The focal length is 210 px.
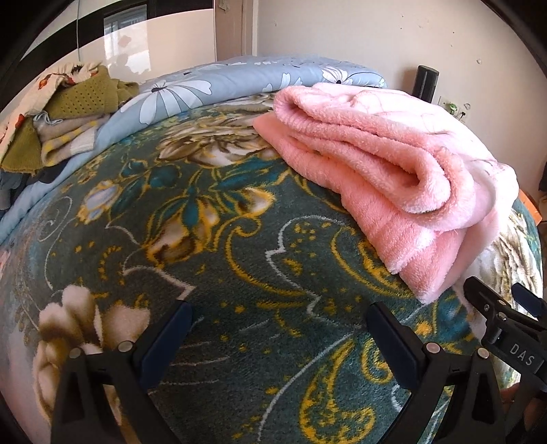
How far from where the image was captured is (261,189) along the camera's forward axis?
17.0 centimetres

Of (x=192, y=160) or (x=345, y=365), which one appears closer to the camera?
(x=345, y=365)

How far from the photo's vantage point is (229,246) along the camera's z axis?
0.441ft

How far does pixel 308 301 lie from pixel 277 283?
20 mm

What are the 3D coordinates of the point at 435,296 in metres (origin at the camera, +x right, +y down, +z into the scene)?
(0.102, 0.036, 0.103)

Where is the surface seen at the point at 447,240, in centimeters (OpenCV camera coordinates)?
(10.2, 0.0, 9.5)

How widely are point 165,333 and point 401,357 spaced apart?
101 millimetres

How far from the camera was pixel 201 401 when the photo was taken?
0.254ft

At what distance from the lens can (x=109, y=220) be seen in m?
0.153

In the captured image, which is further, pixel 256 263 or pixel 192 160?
pixel 192 160

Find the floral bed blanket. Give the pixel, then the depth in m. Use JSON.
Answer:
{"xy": [239, 256], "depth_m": 0.130}

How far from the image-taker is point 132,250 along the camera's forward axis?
13.2cm

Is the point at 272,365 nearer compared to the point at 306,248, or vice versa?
the point at 272,365

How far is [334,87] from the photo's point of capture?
0.154 meters

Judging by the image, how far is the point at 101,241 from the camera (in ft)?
0.452

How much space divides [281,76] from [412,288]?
488mm

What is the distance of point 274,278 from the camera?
4.75 inches

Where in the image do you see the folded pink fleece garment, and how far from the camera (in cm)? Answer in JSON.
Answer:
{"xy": [382, 164], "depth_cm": 9.8}

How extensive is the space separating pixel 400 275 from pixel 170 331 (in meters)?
0.135
